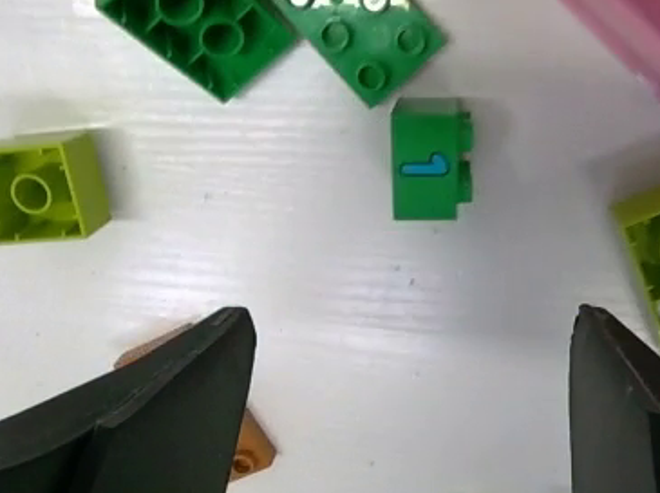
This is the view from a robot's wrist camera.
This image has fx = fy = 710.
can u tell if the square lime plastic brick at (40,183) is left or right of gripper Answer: left
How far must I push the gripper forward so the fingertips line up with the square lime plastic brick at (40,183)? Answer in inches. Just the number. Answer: 3.2
